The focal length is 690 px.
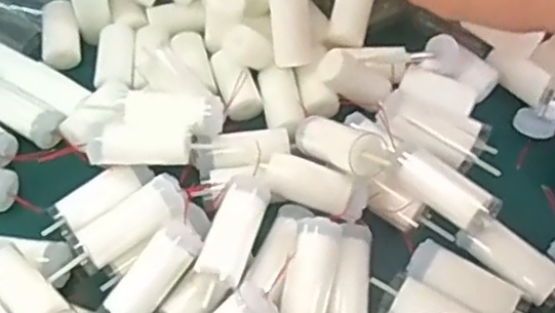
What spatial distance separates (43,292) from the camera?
11.33 inches

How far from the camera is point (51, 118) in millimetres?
366

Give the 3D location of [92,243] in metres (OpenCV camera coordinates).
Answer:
(-0.083, 0.039, 0.306)

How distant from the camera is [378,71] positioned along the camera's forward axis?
1.241ft

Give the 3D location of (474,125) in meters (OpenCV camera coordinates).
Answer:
(0.104, -0.016, 0.369)

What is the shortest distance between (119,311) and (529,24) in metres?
0.210

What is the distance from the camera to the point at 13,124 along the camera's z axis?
14.46 inches

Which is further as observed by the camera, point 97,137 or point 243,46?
point 243,46

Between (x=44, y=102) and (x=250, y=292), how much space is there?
6.65 inches

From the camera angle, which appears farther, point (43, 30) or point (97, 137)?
point (43, 30)

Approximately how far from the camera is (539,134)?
1.235 feet

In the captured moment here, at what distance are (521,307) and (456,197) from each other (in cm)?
5.6

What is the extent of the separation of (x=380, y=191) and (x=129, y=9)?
0.186m

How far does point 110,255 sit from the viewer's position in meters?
0.308

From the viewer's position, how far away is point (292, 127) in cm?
35.8

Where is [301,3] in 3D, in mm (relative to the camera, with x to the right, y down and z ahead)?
(13, -83, 377)

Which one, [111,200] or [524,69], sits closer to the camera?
[111,200]

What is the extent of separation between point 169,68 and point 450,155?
0.490 feet

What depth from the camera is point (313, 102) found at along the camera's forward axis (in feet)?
1.225

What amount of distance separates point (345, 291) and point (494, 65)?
0.167 metres

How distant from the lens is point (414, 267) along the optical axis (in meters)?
0.321
